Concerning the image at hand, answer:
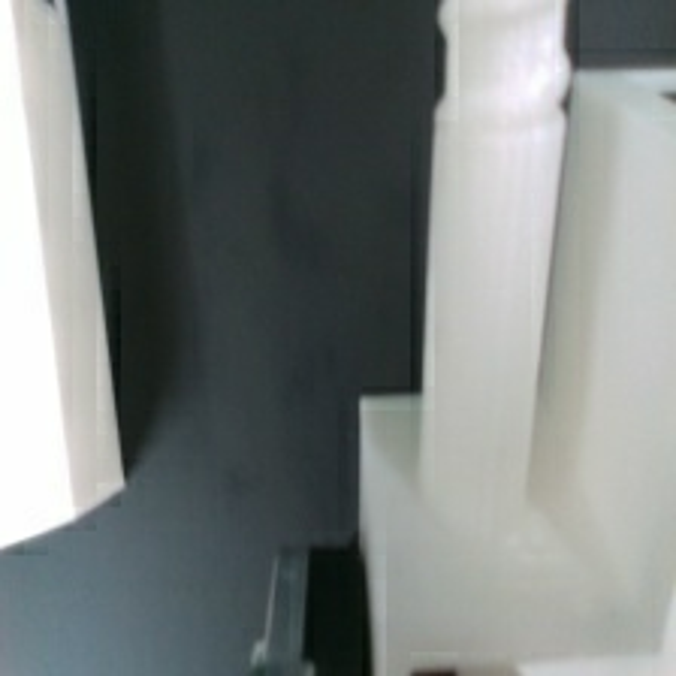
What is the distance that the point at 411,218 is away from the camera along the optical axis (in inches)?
6.65

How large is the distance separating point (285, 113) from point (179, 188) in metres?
0.042

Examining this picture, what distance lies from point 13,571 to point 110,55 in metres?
0.116

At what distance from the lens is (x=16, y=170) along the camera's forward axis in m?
0.148

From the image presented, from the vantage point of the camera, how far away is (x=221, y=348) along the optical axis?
0.175 m

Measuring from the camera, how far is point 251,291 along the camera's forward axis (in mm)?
174

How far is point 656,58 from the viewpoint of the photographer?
16.0cm

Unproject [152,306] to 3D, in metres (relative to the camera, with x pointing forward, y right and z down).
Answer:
(0.176, -0.070, -0.005)

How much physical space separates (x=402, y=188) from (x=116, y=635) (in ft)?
0.462

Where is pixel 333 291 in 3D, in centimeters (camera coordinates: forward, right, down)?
(17.2, -0.3, -0.8)

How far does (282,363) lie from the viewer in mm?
173

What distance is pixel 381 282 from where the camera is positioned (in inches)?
6.70

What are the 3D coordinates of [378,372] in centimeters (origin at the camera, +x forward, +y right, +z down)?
(17.1, 1.3, 0.8)

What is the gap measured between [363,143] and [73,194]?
4.06 inches

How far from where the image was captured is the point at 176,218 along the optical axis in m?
0.175

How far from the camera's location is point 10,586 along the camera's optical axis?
18.2 cm

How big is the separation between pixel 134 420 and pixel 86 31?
0.271 ft

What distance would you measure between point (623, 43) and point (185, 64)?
0.499ft
